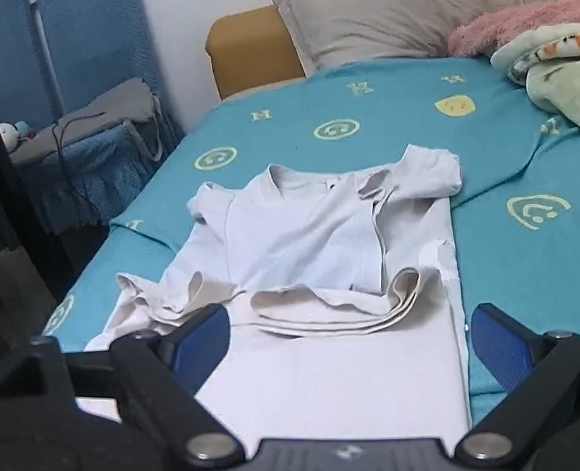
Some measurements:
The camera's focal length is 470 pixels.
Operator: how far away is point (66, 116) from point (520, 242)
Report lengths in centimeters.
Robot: 128.2 cm
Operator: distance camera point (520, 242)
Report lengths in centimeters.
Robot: 41.6 cm
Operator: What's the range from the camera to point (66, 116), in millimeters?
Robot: 1262 mm
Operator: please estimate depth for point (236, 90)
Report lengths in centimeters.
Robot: 118.5 cm
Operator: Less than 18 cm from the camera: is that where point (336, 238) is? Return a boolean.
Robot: false
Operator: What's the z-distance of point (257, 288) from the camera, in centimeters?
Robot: 40.2 cm
